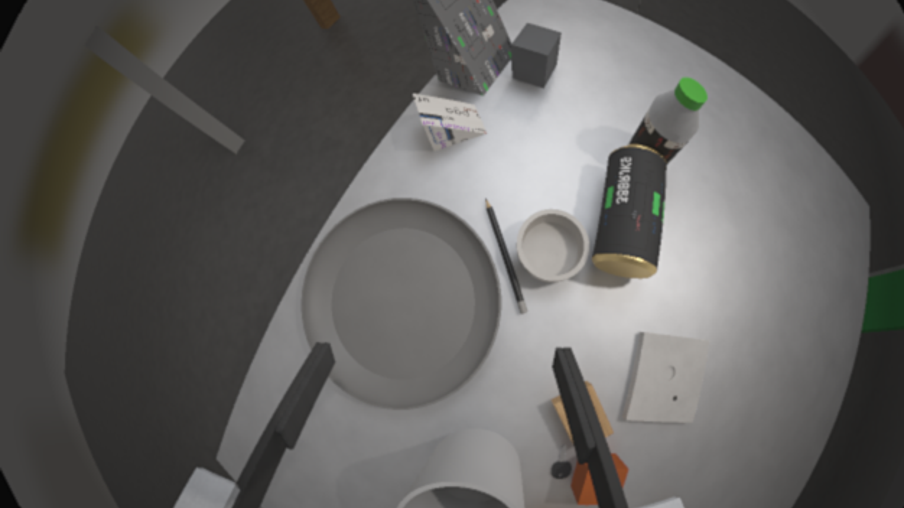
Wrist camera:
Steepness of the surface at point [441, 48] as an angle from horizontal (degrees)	90°
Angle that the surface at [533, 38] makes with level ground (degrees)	0°
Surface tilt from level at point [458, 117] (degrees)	40°
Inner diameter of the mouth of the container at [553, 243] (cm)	6.0 centimetres
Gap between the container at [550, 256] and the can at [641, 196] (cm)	0.4 centimetres
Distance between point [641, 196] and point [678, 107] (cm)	9.3 centimetres
